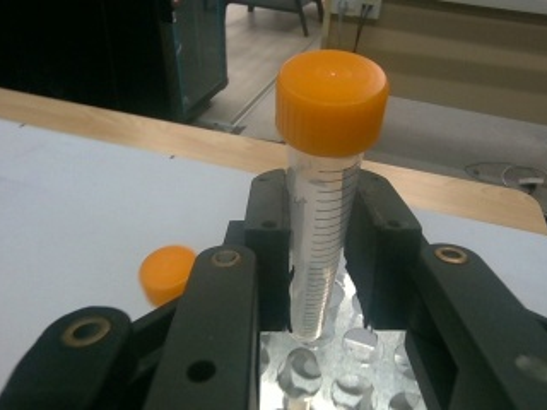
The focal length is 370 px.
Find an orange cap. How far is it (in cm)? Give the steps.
Pixel: (332, 84)
Edge pixels: (278, 93), (383, 114)
Apparent span = √((383 - 278)² + (114 - 93)²) = 107 px
True span ≈ 1.7 cm
Distance = focal length × true span / apparent span = 370 × 1.7 / 107 = 5.9 cm
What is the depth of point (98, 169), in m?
0.380
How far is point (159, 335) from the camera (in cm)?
6.6
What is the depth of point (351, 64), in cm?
6.0
